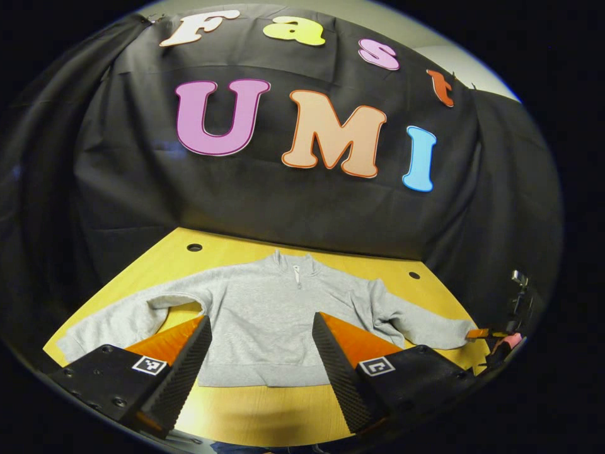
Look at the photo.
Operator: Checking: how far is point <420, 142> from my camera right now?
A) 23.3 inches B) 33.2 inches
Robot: A
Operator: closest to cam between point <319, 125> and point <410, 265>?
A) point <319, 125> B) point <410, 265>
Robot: A
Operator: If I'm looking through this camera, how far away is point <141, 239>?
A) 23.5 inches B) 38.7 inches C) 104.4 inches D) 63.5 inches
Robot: A
